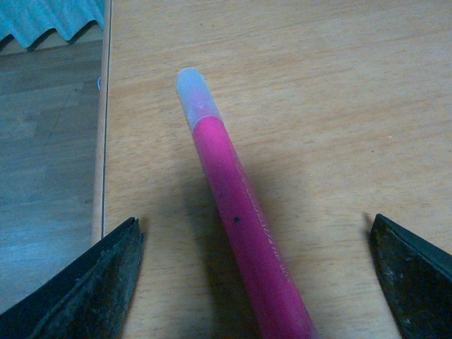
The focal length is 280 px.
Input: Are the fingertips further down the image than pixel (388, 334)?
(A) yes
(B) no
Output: B
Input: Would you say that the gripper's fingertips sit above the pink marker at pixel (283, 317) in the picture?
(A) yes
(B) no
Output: A
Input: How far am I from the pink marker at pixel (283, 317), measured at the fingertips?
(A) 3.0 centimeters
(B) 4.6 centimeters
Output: A
